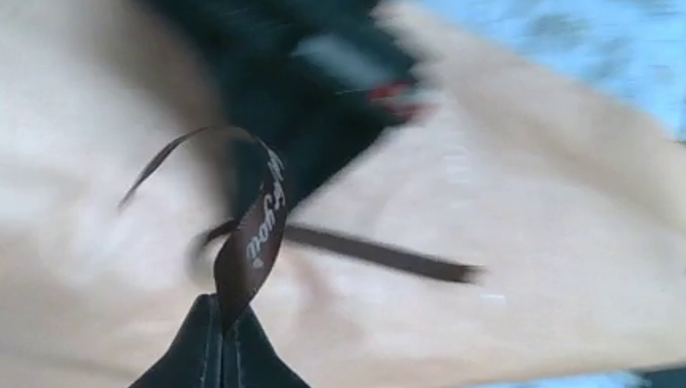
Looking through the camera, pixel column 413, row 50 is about 22 centimeters away.
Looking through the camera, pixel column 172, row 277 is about 27 centimeters away.
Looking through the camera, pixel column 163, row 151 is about 27 centimeters away.
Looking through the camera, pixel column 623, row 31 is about 37 centimeters away.
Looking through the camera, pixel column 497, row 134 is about 31 centimeters away.
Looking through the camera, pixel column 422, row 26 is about 34 centimeters away.
